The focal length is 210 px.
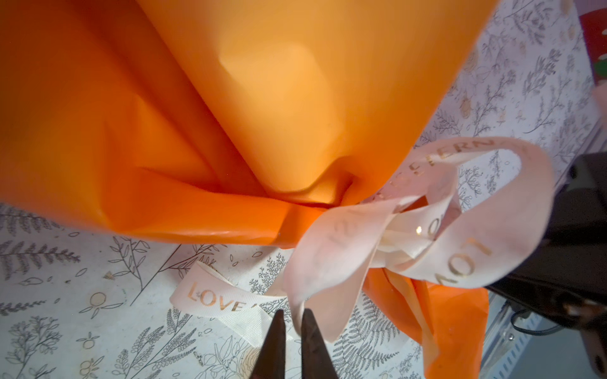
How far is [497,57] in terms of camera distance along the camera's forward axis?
0.255 meters

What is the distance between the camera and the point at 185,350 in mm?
157

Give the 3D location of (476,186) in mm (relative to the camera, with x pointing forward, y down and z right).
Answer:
(257, -15, 222)

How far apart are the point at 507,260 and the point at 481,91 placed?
10.05 inches

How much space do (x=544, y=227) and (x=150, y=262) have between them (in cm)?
20.9

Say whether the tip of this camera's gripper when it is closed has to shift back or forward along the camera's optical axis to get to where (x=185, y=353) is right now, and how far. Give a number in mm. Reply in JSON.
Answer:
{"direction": "forward", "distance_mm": 64}

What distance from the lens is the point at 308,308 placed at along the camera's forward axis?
3.70 inches

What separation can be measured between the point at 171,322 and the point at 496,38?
0.433 meters

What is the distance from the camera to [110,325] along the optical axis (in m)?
0.141

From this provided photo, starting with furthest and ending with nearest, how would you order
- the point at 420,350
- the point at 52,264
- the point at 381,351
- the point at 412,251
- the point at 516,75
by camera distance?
the point at 516,75 → the point at 420,350 → the point at 381,351 → the point at 52,264 → the point at 412,251

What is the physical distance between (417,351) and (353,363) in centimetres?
8.7

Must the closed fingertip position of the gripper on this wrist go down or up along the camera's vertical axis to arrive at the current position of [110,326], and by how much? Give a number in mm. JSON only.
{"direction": "down", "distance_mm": 28}

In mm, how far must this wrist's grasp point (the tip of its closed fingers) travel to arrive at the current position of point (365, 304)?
145

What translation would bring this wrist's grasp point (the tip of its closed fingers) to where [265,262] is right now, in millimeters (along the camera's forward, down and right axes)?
(79, -3, -23)

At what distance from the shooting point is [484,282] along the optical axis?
91mm

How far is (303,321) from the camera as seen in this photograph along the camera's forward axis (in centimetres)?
8.3

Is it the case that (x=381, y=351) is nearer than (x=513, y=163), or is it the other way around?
(x=381, y=351)

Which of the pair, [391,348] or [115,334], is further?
[391,348]

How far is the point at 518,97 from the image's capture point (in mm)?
274

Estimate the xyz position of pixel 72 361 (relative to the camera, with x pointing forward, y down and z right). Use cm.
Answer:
(13.5, 9.7, -14.2)

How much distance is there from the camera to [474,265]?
9.0cm

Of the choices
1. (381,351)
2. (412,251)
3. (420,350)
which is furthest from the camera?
(420,350)

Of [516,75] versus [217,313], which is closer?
[217,313]

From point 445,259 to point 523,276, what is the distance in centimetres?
5.5

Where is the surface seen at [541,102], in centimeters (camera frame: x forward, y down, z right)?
(29.1, -12.5, 33.9)

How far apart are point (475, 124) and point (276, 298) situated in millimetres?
288

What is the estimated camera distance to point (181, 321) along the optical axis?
15.5 cm
